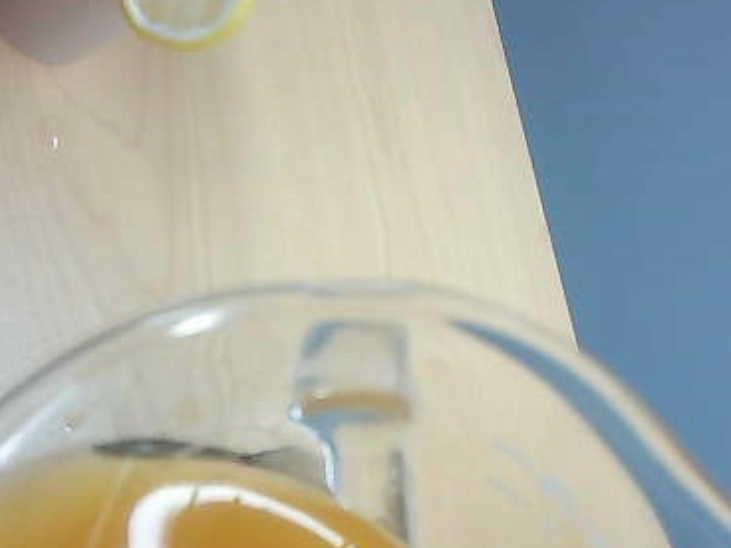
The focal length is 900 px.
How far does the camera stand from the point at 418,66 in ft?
2.067

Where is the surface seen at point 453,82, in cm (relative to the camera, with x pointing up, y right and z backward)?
(14.0, 6.5, -66.3)

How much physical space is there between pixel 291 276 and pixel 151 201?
80 mm

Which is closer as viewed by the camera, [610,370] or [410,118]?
[410,118]

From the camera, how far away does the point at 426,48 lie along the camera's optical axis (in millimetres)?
649

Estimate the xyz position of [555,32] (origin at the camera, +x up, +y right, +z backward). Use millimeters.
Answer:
(192, 151, -718)

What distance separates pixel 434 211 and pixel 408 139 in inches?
1.95

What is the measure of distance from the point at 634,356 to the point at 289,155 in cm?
30.7

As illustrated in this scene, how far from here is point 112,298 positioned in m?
0.378

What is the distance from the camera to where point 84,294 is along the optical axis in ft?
1.211

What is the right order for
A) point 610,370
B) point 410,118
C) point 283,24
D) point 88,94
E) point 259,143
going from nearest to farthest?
1. point 88,94
2. point 259,143
3. point 283,24
4. point 410,118
5. point 610,370

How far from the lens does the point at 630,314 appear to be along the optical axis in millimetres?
650

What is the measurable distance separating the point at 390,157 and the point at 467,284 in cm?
9.6

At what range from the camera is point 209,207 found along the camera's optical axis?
0.437m

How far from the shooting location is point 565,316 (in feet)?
2.203

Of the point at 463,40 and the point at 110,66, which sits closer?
the point at 110,66

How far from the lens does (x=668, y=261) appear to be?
0.635m

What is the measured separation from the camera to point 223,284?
1.392 feet

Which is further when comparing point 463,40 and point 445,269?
point 463,40

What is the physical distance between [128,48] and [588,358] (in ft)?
1.280

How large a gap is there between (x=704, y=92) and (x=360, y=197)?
0.907ft

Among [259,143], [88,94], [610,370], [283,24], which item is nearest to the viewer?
[88,94]

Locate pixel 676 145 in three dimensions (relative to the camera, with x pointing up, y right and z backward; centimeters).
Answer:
(9.3, 22.4, -63.9)
